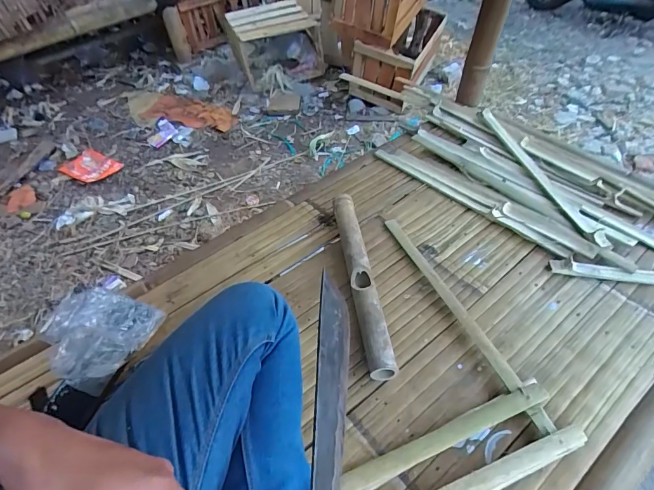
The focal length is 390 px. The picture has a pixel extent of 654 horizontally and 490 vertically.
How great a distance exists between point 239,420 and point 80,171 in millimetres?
2128

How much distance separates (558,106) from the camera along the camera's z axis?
225.2 centimetres

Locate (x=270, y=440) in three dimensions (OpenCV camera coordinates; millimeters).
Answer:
(-66, 230, 459)

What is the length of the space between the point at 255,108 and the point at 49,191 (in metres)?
1.215

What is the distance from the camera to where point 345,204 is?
817 millimetres

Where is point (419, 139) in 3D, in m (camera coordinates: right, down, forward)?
(0.242, -0.275, 1.018)

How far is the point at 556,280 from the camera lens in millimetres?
717

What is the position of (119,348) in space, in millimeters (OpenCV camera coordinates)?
(-341, 170, 642)

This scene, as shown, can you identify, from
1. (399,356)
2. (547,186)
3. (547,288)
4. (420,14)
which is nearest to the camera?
(399,356)

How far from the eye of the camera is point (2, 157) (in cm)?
223.4

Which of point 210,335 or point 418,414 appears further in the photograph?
point 418,414

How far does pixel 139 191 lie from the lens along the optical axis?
2029 millimetres

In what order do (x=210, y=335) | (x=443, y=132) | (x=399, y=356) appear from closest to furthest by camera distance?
(x=210, y=335) → (x=399, y=356) → (x=443, y=132)

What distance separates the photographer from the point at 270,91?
7.845 ft

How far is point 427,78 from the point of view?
8.459ft

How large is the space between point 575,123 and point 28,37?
3.024 m

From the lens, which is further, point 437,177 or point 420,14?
point 420,14

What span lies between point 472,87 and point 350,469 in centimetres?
102.7

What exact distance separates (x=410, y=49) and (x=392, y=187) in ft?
6.668

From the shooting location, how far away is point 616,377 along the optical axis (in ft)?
1.925

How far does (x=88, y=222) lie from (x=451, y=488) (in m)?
1.929

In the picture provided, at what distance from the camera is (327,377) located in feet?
0.982

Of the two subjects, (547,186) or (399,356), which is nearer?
(399,356)
